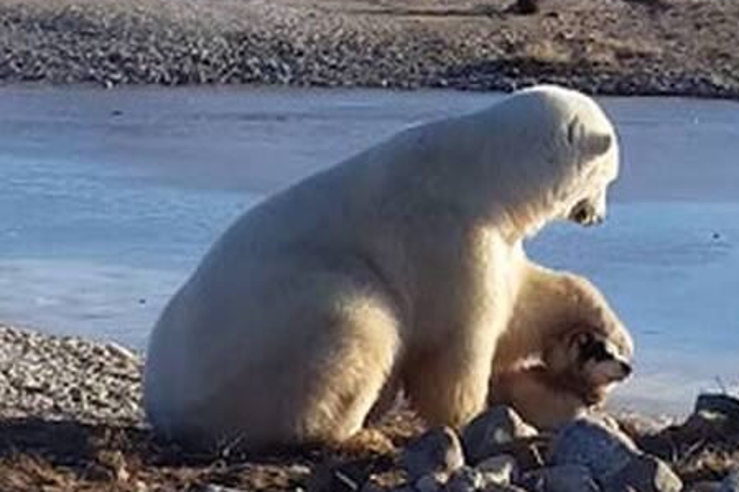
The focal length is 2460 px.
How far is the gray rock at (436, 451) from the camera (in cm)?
714.8
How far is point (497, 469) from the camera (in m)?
6.95
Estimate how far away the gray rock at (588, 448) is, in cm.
691.4
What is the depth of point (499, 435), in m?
7.56
